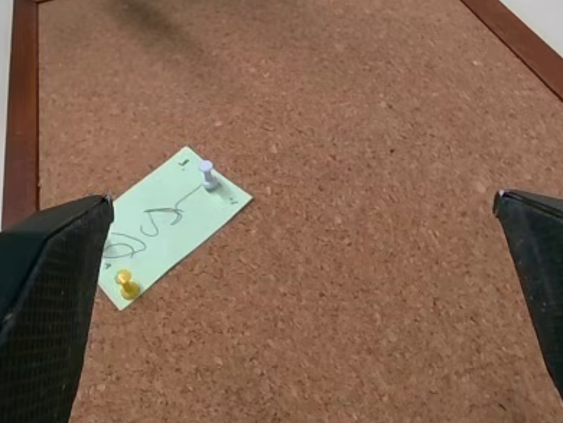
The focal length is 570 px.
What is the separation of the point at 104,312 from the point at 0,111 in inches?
6.91

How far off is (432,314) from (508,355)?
0.094ft

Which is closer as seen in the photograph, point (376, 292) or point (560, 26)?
point (376, 292)

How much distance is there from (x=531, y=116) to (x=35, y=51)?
0.29 m

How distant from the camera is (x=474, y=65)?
0.982ft

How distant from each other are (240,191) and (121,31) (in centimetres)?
16.3

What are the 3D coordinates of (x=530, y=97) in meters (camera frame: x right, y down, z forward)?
(0.123, -0.057, 0.282)

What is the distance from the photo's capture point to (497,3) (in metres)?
0.33

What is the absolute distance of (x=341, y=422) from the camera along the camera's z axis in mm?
197

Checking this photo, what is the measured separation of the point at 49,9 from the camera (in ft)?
1.24

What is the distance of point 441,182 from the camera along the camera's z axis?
255 mm

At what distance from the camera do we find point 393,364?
20.8cm

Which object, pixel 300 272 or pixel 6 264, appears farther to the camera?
pixel 300 272

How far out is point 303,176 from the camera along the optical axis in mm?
263

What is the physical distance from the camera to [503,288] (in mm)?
222

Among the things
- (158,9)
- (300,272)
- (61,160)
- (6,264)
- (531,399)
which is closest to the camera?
(6,264)

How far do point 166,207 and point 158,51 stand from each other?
0.12m

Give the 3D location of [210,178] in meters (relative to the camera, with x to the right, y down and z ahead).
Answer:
(-0.033, -0.015, 0.259)

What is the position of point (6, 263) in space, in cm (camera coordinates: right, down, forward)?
(-3.5, 0.7, 7.0)

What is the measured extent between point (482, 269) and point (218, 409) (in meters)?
0.11

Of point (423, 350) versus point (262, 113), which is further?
point (262, 113)

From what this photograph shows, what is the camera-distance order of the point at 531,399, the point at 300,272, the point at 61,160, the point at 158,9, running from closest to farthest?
1. the point at 531,399
2. the point at 300,272
3. the point at 61,160
4. the point at 158,9

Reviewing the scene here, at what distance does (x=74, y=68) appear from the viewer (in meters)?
0.33
